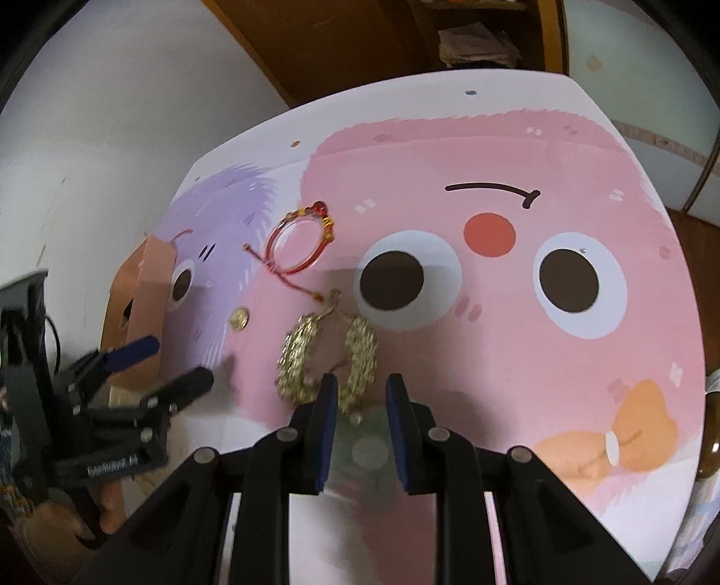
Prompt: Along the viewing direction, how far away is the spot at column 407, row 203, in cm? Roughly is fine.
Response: That's 19 cm.

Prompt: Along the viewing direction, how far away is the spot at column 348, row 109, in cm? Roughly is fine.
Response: That's 27 cm.

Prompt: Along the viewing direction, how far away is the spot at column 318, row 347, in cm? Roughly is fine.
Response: That's 17 cm.

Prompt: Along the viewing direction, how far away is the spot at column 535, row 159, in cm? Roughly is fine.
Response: That's 16 cm.

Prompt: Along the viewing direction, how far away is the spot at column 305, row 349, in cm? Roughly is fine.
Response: That's 18 cm.

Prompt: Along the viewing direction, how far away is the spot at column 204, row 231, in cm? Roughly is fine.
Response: That's 29 cm.

